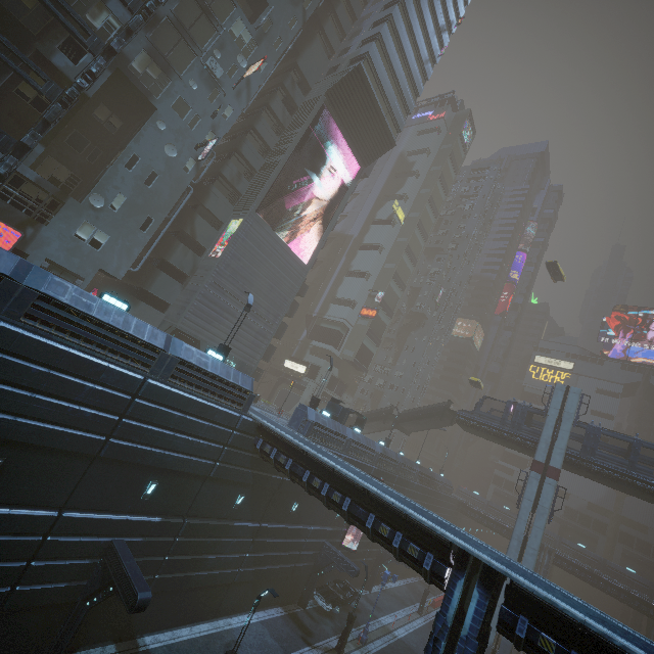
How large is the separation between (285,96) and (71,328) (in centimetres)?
3244

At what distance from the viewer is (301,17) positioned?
31.3 metres

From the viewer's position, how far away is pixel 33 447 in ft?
40.3

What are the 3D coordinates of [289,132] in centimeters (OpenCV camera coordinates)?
(-376, -1963, 3297)

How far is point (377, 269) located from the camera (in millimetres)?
60062

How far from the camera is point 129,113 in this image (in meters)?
26.2

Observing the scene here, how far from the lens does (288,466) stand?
688 inches

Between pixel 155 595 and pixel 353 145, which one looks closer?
pixel 155 595

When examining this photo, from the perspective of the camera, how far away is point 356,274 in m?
59.8

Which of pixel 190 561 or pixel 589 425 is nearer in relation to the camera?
pixel 190 561

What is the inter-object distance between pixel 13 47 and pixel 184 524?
26.7 meters

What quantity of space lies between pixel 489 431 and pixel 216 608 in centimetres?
2950

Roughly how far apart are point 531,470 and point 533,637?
24641mm

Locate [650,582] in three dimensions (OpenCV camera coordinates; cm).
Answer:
(4955, 3921, 5009)

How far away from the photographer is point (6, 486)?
469 inches

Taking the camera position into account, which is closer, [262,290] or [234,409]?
[234,409]

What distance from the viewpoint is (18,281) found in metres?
11.6

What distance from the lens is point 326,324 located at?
191 ft

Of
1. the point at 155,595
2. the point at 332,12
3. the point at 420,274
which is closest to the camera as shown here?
the point at 155,595

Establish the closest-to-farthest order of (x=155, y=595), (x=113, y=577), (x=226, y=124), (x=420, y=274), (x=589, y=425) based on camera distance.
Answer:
(x=113, y=577), (x=155, y=595), (x=226, y=124), (x=589, y=425), (x=420, y=274)

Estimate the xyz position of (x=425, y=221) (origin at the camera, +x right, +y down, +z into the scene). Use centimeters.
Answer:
(1945, -2086, 6450)

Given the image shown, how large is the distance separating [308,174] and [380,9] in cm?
1956

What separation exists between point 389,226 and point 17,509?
195 ft
